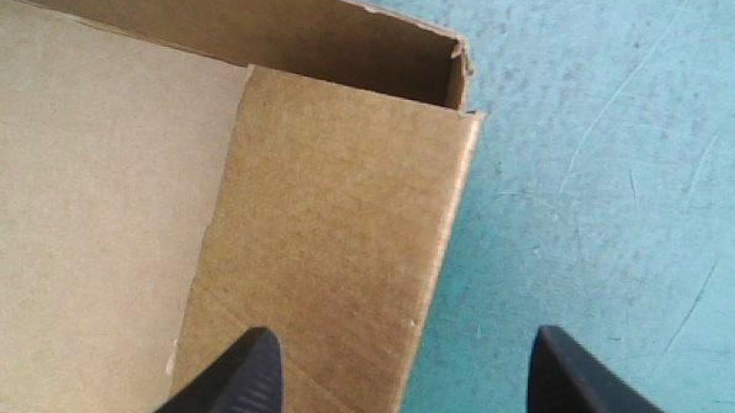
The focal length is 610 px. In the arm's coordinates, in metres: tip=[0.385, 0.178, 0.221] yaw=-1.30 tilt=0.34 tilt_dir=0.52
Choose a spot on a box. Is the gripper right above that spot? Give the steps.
Box: at (149, 152)
Going straight down, the gripper lands at: (423, 275)
Offset right in the picture ≈ -0.118 m
Offset up in the picture ≈ 0.050 m
Picture right, in the arm's axes = (cos(yaw), sin(yaw)) = (cos(-1.30), sin(-1.30)) = (0.267, -0.964)
Picture up, in the arm's axes = (-sin(yaw), cos(yaw)) = (0.964, 0.267)
Move = offset right × picture right + offset up × picture up = -0.118 × (0.267, -0.964) + 0.050 × (0.964, 0.267) = (0.017, 0.127) m
Goal = tip + move = (0.385, 0.178) + (0.017, 0.127) = (0.402, 0.305) m
Distance to move = √(0.017² + 0.127²) = 0.128 m
Lined up (within 0.02 m)? 0.128 ≥ 0.02, so no
